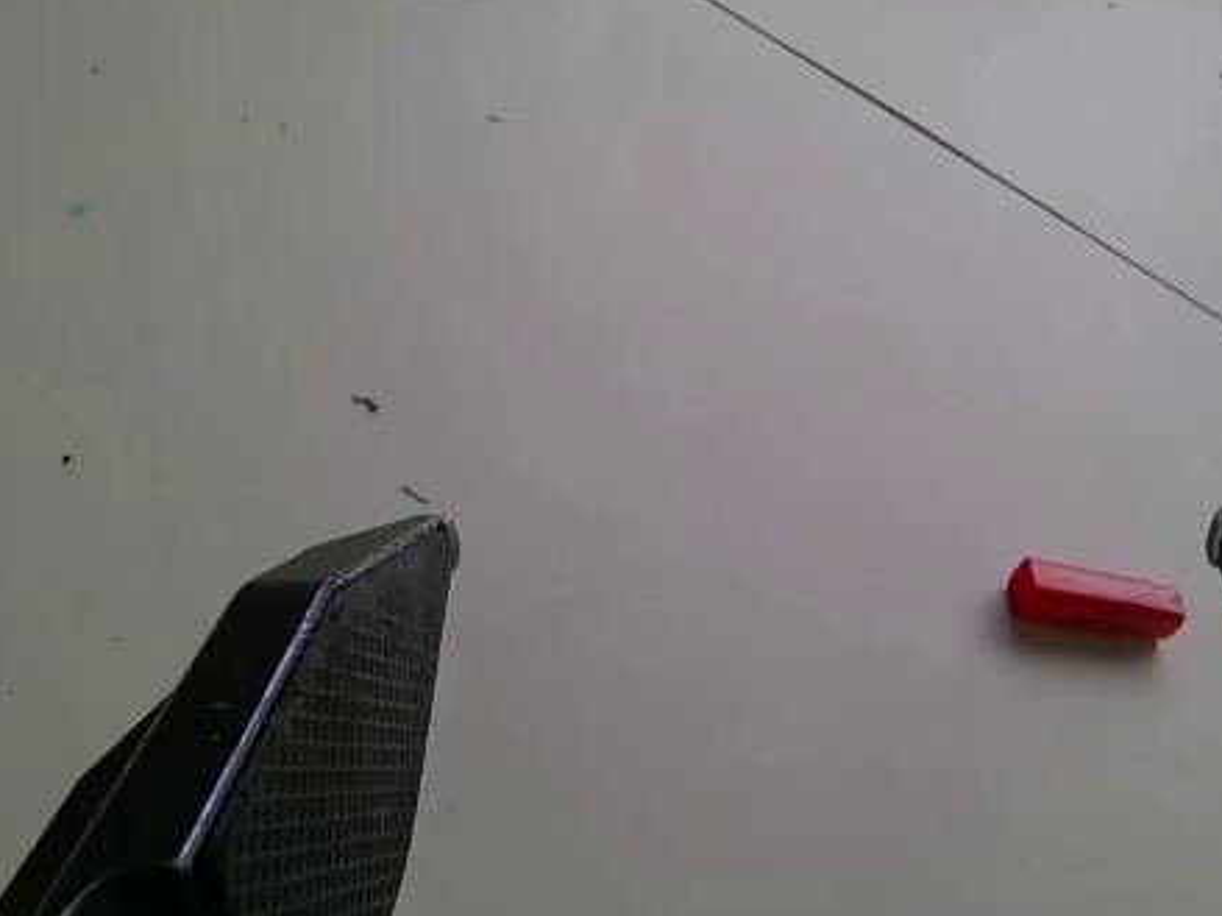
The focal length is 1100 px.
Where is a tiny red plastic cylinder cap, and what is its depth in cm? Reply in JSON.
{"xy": [1048, 591], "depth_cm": 20.3}
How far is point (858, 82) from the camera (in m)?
0.322
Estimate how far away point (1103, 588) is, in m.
0.207
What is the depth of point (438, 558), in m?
0.099
